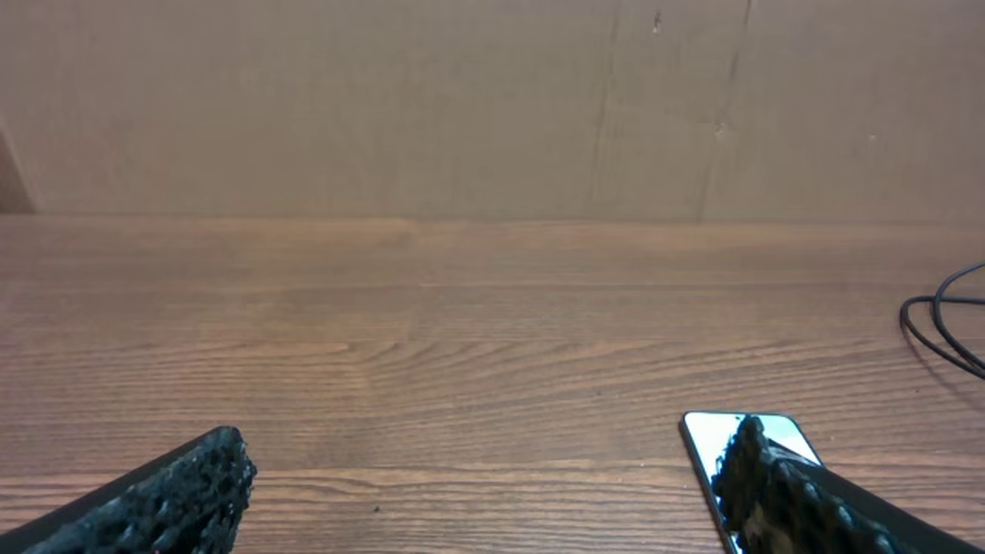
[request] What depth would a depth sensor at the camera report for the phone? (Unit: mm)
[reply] around 323 millimeters
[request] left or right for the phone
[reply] right
